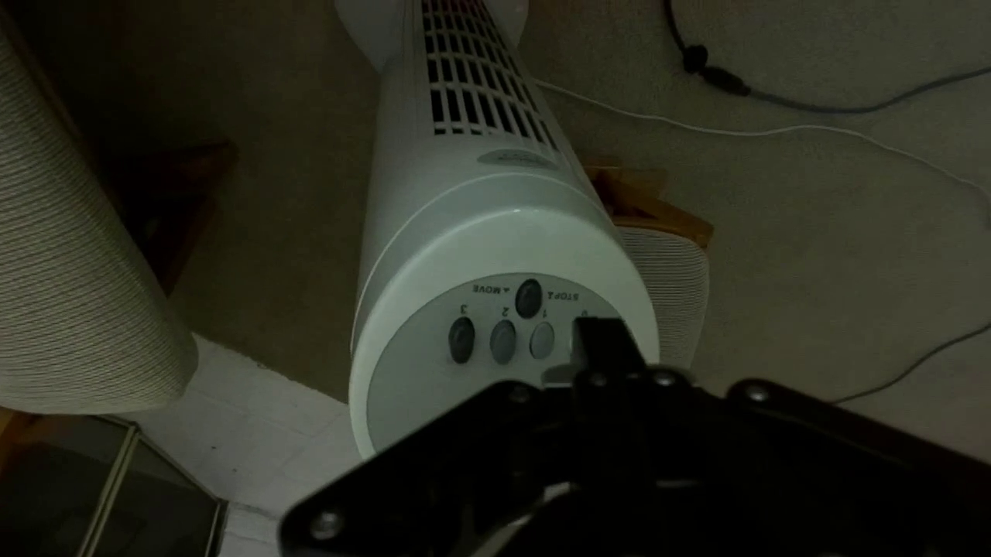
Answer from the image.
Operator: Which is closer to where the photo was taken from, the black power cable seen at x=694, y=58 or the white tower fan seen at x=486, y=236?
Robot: The white tower fan
